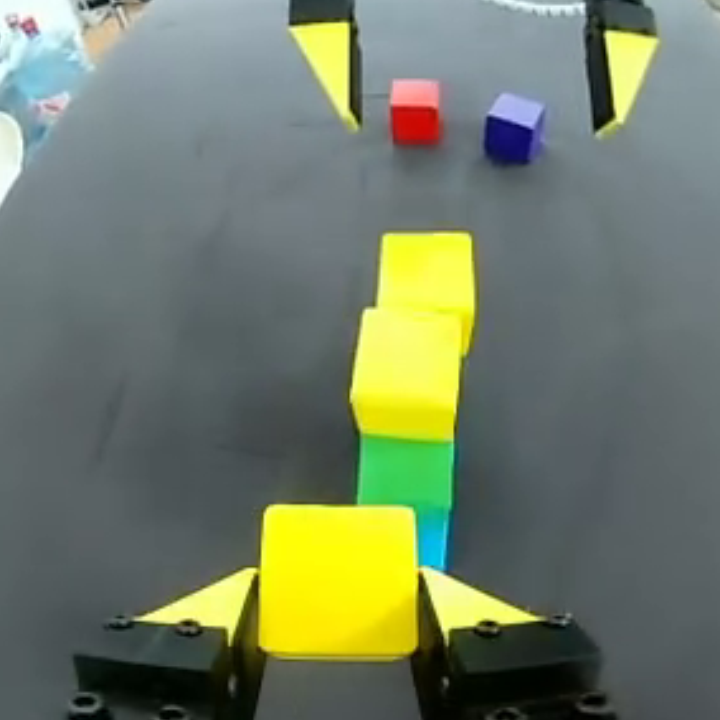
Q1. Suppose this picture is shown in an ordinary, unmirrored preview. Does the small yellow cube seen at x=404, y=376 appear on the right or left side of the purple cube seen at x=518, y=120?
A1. left

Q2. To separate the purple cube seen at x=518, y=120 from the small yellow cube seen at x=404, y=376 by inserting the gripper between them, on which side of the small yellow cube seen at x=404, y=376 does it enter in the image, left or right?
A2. right

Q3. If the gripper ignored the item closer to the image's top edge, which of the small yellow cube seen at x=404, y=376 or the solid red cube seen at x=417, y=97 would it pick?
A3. the small yellow cube

